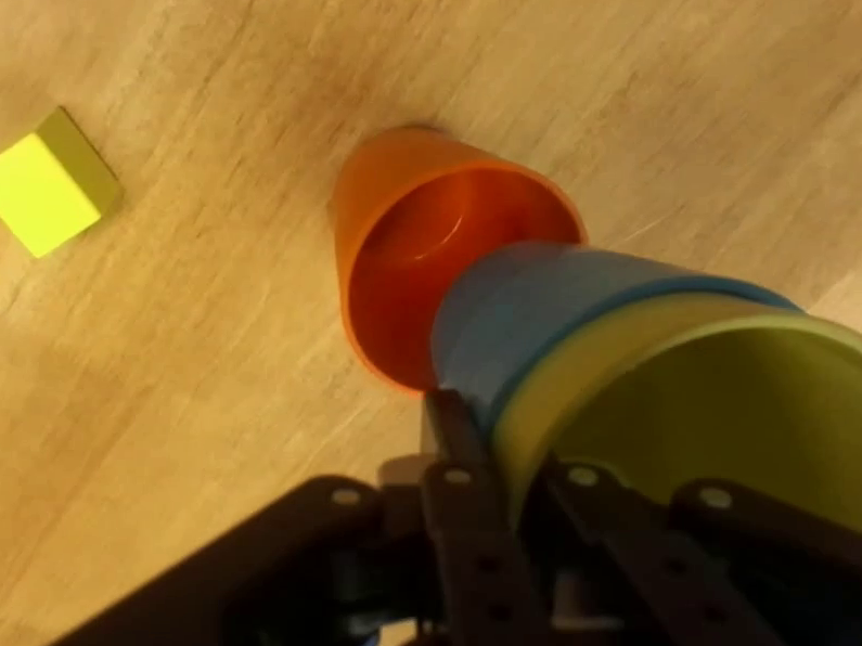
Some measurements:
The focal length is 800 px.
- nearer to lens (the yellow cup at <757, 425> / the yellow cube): The yellow cup.
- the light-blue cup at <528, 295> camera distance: 17.1 cm.
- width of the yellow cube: 4.1 cm.
